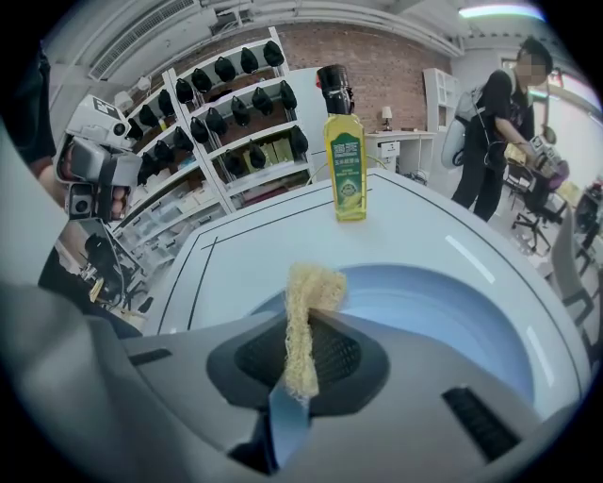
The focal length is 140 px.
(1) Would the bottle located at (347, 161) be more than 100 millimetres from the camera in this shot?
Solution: yep
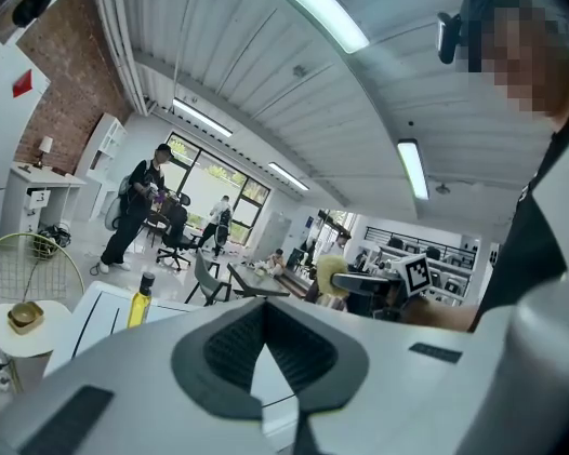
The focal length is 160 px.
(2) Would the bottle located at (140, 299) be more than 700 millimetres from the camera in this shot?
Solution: nope
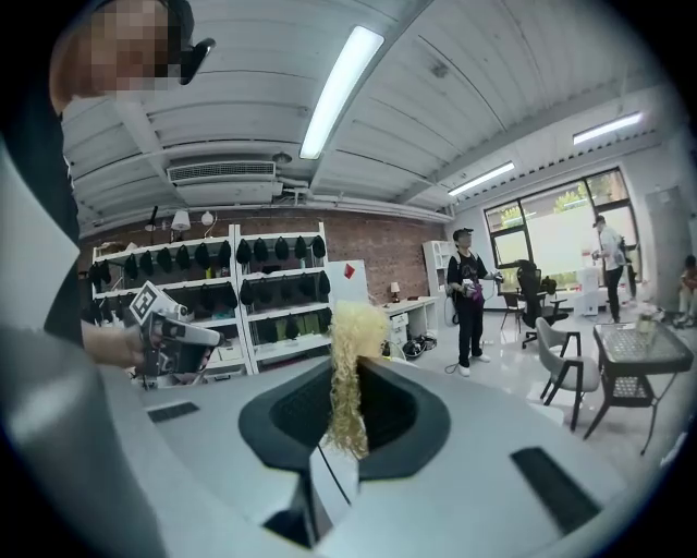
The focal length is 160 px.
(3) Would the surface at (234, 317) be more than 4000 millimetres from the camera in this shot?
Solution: nope
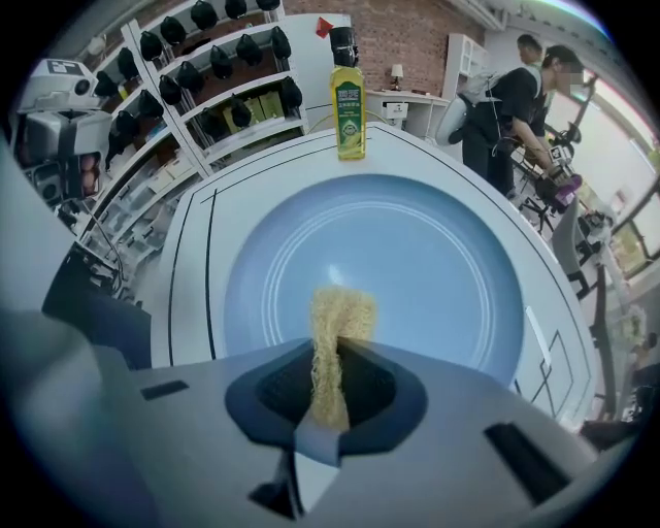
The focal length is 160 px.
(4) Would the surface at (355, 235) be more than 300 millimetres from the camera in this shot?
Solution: nope
